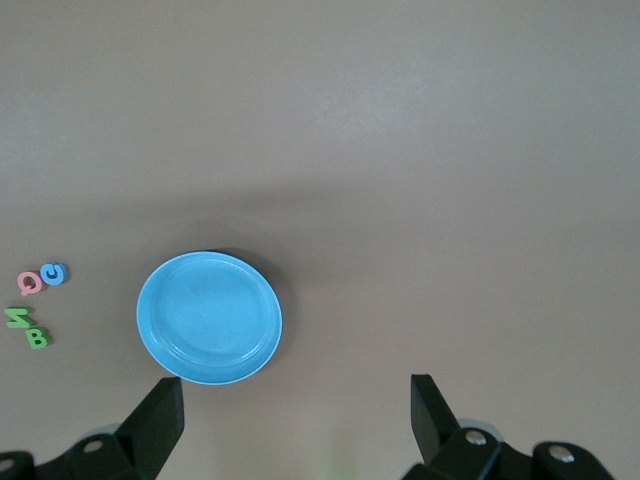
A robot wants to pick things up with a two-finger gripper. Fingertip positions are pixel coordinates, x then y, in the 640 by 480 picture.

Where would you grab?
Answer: [[145, 269], [179, 284]]

